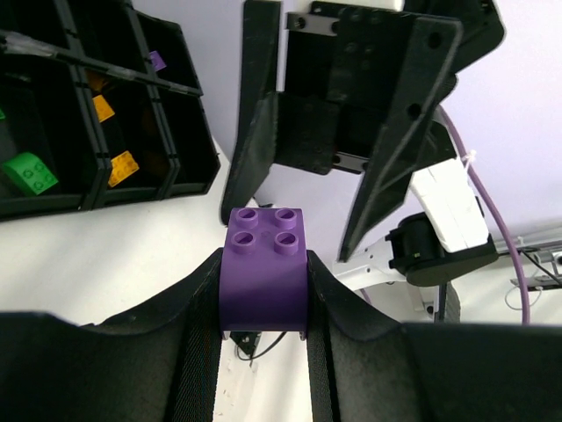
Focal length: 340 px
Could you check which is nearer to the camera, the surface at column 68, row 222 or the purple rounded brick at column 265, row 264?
Going with the purple rounded brick at column 265, row 264.
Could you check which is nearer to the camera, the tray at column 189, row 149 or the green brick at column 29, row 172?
Going with the green brick.
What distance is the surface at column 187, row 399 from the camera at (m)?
Roughly 0.081 metres.
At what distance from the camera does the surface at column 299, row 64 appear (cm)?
Close to 19.4 centimetres.
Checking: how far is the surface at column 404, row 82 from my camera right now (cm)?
It's about 16.4 centimetres away.
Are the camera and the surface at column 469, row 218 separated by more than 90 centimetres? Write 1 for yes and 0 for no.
0
